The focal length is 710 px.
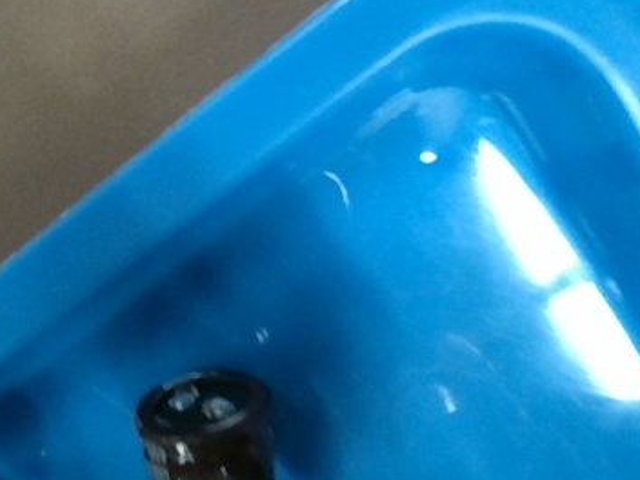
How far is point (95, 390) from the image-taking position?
0.16m

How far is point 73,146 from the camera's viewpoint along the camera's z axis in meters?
0.15

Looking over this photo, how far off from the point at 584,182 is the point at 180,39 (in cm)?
8.5

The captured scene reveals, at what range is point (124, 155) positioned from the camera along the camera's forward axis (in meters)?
0.15

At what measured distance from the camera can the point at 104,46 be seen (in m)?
0.14

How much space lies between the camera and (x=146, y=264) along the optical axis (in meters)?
0.15

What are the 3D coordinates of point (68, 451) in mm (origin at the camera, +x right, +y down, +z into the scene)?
(-62, 52, 164)

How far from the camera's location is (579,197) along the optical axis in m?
0.15

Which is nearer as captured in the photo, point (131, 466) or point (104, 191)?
point (104, 191)

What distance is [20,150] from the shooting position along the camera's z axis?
0.15m

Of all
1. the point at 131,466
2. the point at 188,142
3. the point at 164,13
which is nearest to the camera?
the point at 188,142

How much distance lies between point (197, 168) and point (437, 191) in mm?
58

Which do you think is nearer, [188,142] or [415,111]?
[188,142]

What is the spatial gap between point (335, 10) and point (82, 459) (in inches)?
4.74

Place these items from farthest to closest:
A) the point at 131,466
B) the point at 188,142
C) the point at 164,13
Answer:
the point at 131,466
the point at 164,13
the point at 188,142

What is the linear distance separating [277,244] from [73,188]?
0.150 feet

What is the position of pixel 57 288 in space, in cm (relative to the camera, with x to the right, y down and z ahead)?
(-4.5, 0.8, 11.7)

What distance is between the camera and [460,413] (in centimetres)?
16.6

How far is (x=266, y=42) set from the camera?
14.3cm

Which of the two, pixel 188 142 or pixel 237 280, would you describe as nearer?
pixel 188 142

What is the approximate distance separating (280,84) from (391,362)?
76 mm

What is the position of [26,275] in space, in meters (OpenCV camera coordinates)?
(-0.050, 0.006, 0.116)

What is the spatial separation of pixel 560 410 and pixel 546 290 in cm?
3.1
